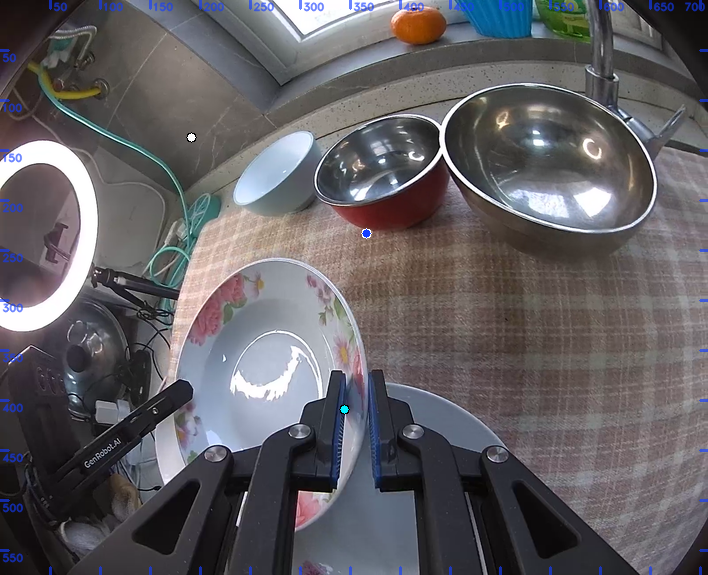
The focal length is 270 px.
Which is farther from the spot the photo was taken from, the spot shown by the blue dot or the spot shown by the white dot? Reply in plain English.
Between the spot shown by the blue dot and the spot shown by the white dot, the greater distance from the camera belongs to the spot shown by the white dot.
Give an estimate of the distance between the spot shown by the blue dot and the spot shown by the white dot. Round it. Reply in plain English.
In the real scene, the spot shown by the blue dot and the spot shown by the white dot are separated by 17 inches, point to point.
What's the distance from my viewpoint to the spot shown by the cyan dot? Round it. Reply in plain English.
The photo places the spot shown by the cyan dot at a depth of 4 inches.
